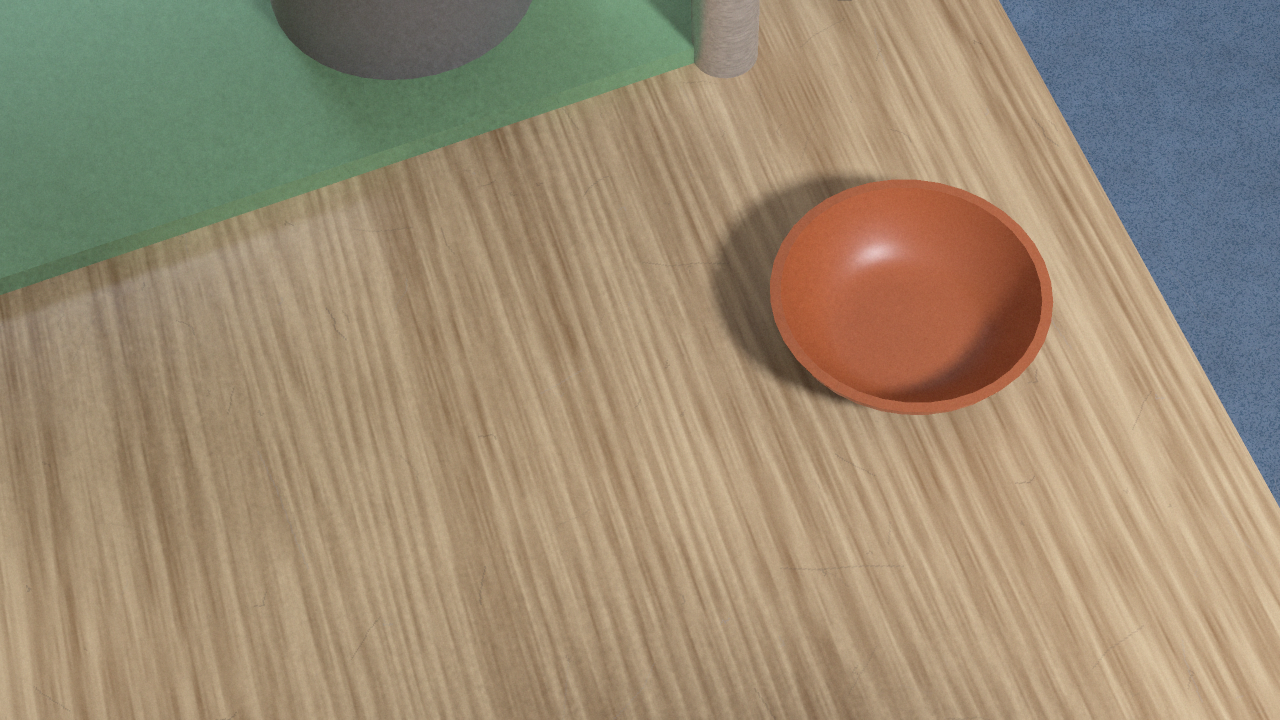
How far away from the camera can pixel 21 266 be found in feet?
1.892

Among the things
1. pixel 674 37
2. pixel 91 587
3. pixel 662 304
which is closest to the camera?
pixel 91 587

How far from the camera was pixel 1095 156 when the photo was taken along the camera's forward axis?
172.6 centimetres

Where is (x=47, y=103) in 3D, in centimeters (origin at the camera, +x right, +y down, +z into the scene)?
(-18.3, -7.9, 61.0)

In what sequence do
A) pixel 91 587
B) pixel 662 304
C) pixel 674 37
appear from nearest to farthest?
1. pixel 91 587
2. pixel 662 304
3. pixel 674 37

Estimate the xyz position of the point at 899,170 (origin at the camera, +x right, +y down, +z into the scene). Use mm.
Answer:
(78, -57, 596)

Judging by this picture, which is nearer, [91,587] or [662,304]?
[91,587]

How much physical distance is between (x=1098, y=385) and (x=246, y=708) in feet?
0.814

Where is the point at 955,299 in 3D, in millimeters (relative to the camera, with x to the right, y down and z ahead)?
(90, -17, 565)

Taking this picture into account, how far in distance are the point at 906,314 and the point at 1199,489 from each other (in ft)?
0.308

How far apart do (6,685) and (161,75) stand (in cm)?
20.1

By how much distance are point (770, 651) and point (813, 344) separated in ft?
0.295

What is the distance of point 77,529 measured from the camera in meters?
0.538

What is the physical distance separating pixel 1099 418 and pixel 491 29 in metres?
0.219

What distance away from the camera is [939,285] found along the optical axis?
0.568 meters

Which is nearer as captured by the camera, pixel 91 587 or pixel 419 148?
pixel 91 587

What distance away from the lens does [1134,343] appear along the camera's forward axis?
1.838 ft

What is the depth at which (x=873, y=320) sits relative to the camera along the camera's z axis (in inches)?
22.13

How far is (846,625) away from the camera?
516 mm

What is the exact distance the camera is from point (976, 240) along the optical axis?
1.849 feet

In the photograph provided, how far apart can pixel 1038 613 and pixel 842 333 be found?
0.320ft

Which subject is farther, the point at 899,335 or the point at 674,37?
the point at 674,37

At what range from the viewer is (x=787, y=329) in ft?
1.768
